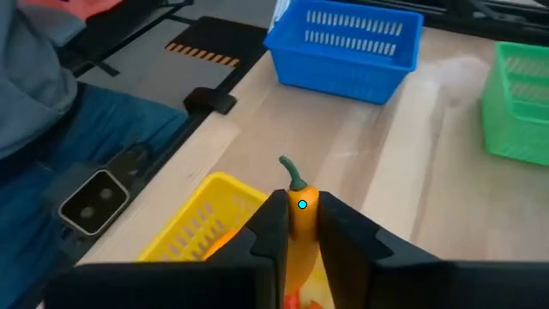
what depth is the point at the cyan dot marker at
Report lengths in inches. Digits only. 3.8
